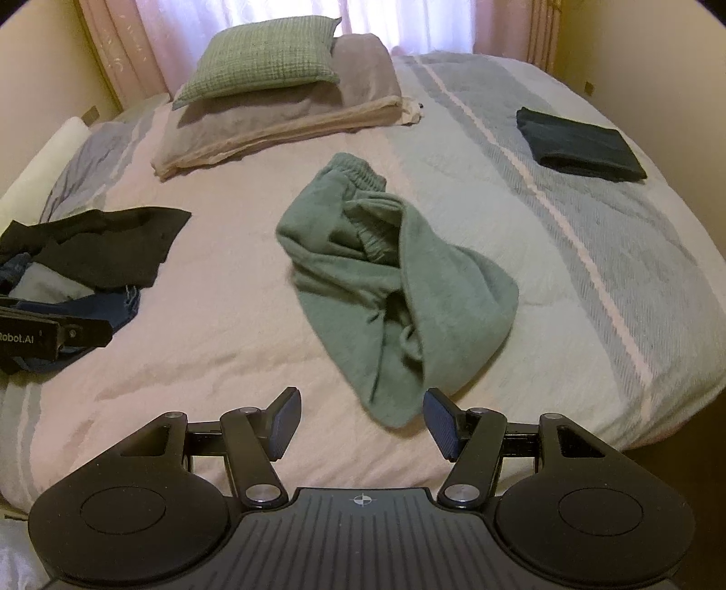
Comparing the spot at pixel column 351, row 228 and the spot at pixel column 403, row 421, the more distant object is the spot at pixel column 351, row 228.
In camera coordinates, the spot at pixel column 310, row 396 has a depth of 44cm.
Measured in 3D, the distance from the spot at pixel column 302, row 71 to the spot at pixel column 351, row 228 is 50cm.
